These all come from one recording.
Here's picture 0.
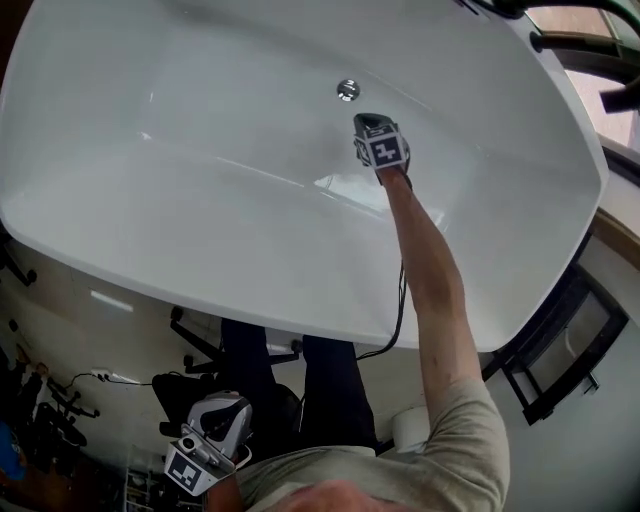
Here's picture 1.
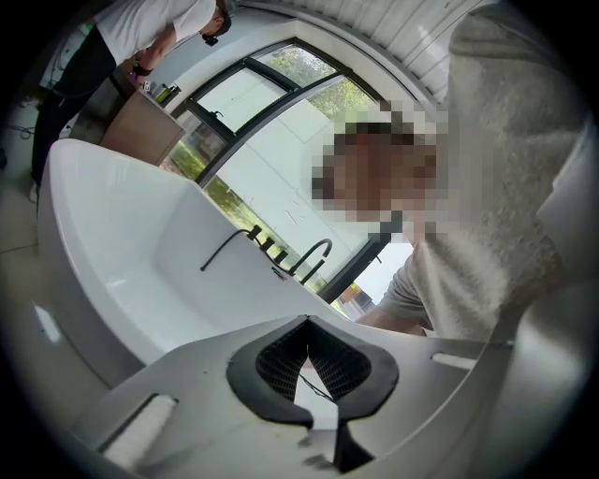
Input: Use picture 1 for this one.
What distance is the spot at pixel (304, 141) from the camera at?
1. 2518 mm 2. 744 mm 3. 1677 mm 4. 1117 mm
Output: 4.
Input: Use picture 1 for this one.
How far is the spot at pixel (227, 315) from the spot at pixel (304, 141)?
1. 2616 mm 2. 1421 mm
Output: 2.
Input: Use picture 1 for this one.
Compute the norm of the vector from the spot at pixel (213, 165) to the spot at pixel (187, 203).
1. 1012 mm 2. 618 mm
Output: 2.
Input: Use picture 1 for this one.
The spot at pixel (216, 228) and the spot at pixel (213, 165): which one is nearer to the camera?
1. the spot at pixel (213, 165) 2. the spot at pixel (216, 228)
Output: 2.
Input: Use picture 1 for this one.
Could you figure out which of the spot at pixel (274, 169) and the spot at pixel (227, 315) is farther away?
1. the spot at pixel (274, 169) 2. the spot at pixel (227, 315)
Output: 1.
